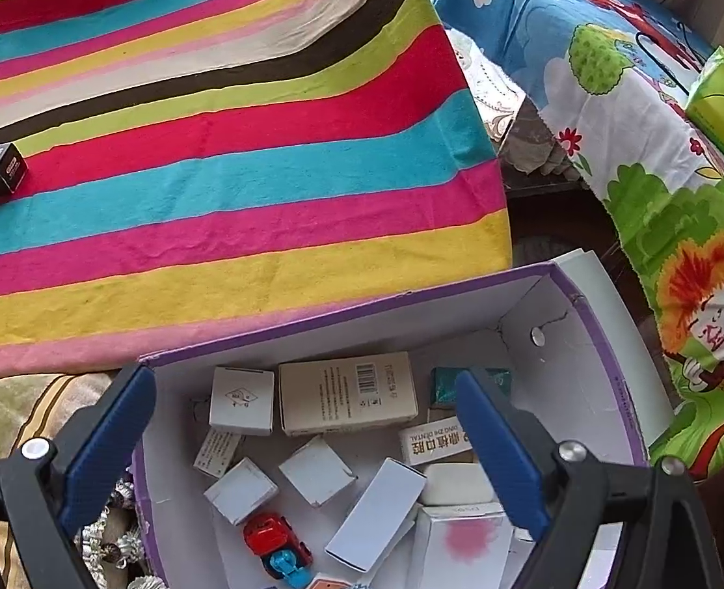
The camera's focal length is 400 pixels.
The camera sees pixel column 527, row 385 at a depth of 33.9 cm.
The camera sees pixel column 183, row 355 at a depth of 22.2 cm.
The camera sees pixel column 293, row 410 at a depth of 26.9 cm.
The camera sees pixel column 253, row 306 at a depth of 24.7 cm.
